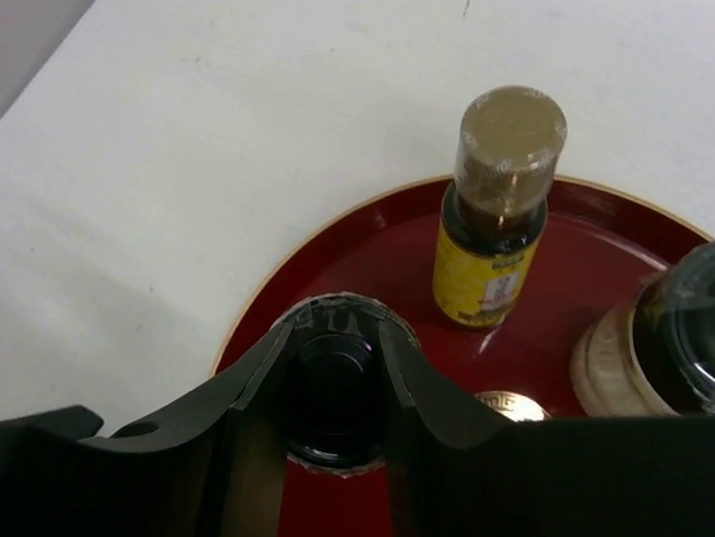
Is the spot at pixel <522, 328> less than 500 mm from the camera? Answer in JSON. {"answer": true}
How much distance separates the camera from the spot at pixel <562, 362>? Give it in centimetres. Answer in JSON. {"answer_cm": 25.5}
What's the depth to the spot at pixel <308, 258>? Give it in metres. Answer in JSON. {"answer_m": 0.277}
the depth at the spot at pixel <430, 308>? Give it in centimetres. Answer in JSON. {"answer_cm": 27.4}
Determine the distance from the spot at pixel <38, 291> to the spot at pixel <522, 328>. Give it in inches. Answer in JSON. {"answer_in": 11.9}
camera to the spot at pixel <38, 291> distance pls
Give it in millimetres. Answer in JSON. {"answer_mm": 319}
